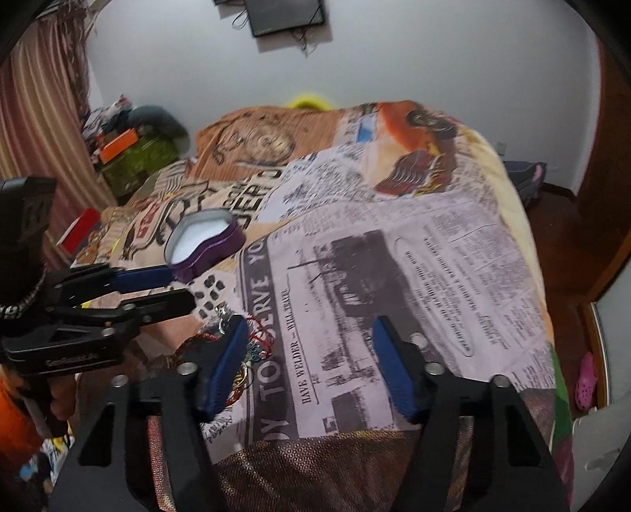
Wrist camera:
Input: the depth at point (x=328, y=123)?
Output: 65.2 cm
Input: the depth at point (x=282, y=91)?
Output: 116.7 cm
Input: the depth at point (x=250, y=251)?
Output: 22.7 cm
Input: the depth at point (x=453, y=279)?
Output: 19.4 cm
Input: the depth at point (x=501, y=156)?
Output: 110.4 cm
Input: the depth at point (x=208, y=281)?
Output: 21.2 cm
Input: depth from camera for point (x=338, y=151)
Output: 41.2 cm
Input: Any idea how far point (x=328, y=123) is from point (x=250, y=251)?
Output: 60.1 cm
